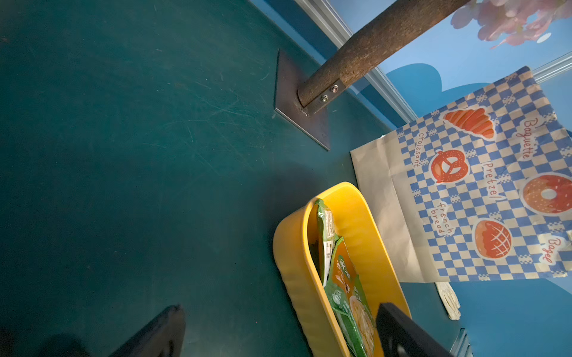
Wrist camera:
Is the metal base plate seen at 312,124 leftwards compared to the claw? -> No
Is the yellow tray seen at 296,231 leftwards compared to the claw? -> No
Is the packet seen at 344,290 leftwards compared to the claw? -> No
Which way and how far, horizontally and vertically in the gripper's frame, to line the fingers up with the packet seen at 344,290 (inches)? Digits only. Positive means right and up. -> (2.7, -4.0)
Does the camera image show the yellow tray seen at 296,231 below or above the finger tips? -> Above
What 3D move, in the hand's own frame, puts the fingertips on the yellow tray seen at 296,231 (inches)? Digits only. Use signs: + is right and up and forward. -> (0.5, -1.2, 3.5)
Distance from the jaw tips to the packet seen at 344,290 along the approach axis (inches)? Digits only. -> 3.4
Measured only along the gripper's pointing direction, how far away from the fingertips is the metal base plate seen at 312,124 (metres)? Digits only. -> 0.301
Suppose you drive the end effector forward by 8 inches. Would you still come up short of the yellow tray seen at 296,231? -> No
